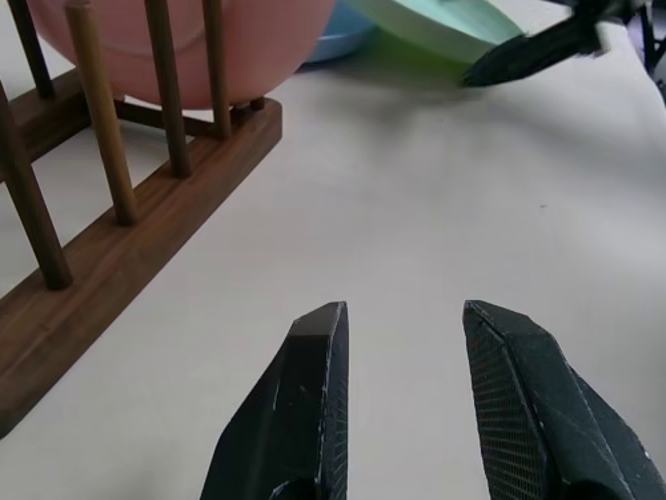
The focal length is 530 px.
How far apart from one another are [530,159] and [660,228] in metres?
0.082

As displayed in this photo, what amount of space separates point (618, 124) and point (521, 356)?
1.177 ft

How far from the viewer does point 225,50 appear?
248 millimetres

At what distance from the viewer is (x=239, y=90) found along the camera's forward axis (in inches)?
10.69

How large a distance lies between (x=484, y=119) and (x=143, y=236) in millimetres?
240

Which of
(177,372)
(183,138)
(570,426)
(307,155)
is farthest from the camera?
(307,155)

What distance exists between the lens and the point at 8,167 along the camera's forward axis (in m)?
0.152

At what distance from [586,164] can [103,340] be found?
0.283 meters

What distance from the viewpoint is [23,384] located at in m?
0.161

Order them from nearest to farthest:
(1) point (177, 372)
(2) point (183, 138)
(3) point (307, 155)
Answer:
1. (1) point (177, 372)
2. (2) point (183, 138)
3. (3) point (307, 155)

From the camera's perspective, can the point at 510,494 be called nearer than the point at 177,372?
Yes

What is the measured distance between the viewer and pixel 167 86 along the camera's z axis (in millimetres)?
219

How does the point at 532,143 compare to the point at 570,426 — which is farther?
the point at 532,143

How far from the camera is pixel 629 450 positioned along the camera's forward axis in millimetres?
59

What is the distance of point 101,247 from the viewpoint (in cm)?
20.2

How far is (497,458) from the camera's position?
0.248 ft

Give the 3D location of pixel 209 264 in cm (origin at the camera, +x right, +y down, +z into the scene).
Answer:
(-5.2, 0.6, 22.5)

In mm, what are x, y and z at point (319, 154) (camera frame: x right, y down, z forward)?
(-8, -54, 301)

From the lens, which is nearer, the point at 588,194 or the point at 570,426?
the point at 570,426

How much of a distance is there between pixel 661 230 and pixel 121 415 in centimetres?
27.4

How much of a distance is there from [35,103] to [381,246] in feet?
0.655

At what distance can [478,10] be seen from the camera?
0.459 m

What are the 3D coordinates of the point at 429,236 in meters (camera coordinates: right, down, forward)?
(0.046, -0.006, 0.249)
